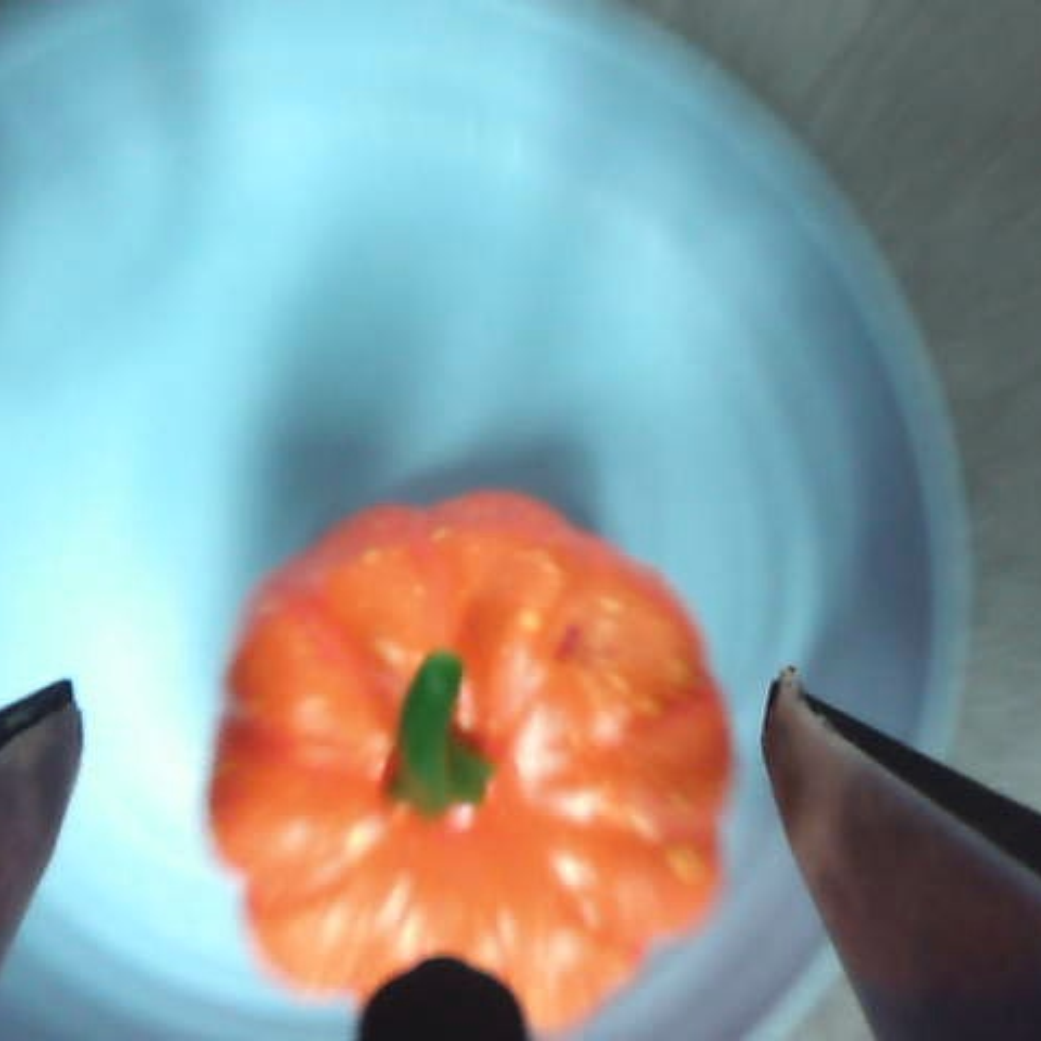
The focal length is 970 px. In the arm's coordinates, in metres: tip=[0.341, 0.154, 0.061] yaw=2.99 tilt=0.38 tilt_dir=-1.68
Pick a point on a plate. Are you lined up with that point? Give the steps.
Plate: at (157, 287)
Spot straight below the gripper: (426, 706)
Error right in the image ≈ -0.050 m
Error up in the image ≈ 0.068 m
Image right, in the arm's axes = (cos(yaw), sin(yaw)) = (cos(2.99), sin(2.99)) = (-0.989, 0.151)
Image up, in the arm's axes = (-sin(yaw), cos(yaw)) = (-0.151, -0.989)
Move = error right · image right + error up · image up = -0.050 · (-0.989, 0.151) + 0.068 · (-0.151, -0.989) = (0.039, -0.075) m
Goal = tip + move = (0.341, 0.154) + (0.039, -0.075) = (0.380, 0.079) m
Distance to move = √(0.039² + (-0.075)²) = 0.085 m
Lined up (within 0.02 m)? 0.085 ≥ 0.02, so no
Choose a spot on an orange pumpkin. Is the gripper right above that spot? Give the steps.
Orange pumpkin: at (512, 823)
Spot straight below the gripper: (426, 706)
Error right in the image ≈ 0.012 m
Error up in the image ≈ -0.014 m
Image right, in the arm's axes = (cos(yaw), sin(yaw)) = (cos(2.99), sin(2.99)) = (-0.989, 0.151)
Image up, in the arm's axes = (-sin(yaw), cos(yaw)) = (-0.151, -0.989)
Move = error right · image right + error up · image up = 0.012 · (-0.989, 0.151) + (-0.014) · (-0.151, -0.989) = (-0.010, 0.016) m
Goal = tip + move = (0.341, 0.154) + (-0.010, 0.016) = (0.331, 0.170) m
Distance to move = √((-0.010)² + 0.016²) = 0.019 m
Lined up (within 0.02 m)? 0.019 < 0.02, so yes
